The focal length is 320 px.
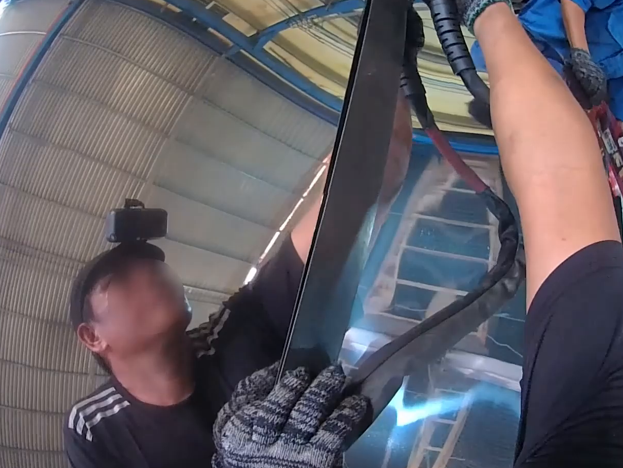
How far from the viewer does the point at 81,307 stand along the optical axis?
0.349 meters

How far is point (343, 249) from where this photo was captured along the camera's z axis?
0.280 m

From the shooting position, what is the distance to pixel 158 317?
0.393 metres

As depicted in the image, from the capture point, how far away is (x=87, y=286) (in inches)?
13.67

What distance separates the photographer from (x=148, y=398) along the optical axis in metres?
0.389

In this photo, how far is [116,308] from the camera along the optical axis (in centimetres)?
36.3

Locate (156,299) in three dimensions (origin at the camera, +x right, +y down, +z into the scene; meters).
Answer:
(-0.220, 0.095, 0.405)

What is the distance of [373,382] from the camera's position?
11.57 inches

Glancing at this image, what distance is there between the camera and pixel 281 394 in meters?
0.231

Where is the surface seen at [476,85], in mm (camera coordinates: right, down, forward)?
(202, -177, 312)

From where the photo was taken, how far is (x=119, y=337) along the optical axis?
36.6 centimetres

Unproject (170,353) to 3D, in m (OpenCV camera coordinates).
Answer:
(-0.209, 0.179, 0.415)
